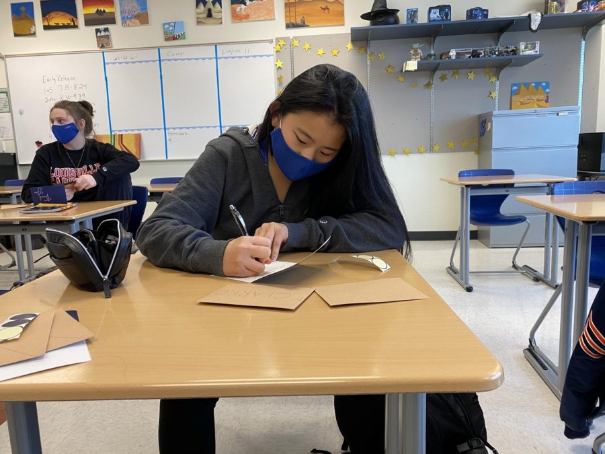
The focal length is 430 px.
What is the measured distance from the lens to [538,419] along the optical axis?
1.44 m

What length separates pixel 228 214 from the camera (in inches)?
42.5

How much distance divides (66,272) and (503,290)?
8.62 ft

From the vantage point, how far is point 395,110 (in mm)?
4191

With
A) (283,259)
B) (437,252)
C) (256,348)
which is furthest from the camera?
(437,252)

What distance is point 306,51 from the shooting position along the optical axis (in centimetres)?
415

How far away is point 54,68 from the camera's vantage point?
14.1 ft

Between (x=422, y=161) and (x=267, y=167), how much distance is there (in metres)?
3.45

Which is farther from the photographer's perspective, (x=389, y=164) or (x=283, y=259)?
(x=389, y=164)

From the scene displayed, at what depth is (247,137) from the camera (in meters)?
1.09

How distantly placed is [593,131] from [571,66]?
25.6 inches

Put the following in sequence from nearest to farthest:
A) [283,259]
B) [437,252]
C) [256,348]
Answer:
[256,348]
[283,259]
[437,252]

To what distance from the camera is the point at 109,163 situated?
2621mm

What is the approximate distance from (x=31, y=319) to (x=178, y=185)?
0.50 m

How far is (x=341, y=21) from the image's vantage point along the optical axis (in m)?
4.10

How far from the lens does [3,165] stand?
4379mm

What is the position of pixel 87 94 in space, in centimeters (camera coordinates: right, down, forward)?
(-215, -133, 429)

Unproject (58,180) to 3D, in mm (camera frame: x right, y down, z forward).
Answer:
(-1502, -285, 2637)

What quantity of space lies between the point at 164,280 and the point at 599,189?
2.07 metres

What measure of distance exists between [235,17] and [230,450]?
12.9 feet

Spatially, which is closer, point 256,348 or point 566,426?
point 256,348

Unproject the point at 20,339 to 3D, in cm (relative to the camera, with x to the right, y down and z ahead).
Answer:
(-34, 14, 52)

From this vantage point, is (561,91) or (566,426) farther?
(561,91)
